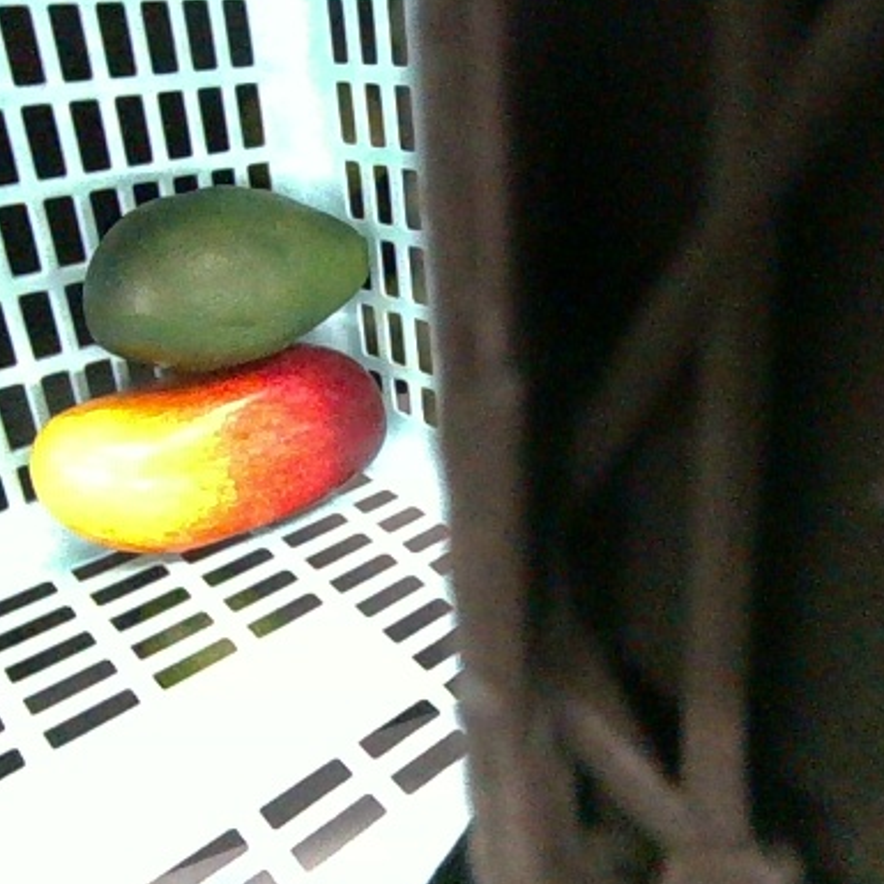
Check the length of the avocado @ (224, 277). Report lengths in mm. ~90 millimetres
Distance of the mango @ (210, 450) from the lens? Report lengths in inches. ~11.2 inches
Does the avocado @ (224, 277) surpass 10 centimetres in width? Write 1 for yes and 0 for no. 0
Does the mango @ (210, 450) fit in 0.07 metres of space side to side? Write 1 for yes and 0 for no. 1
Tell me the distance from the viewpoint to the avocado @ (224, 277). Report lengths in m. ~0.277 metres
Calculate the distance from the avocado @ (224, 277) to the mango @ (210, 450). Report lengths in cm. ~5.4 centimetres
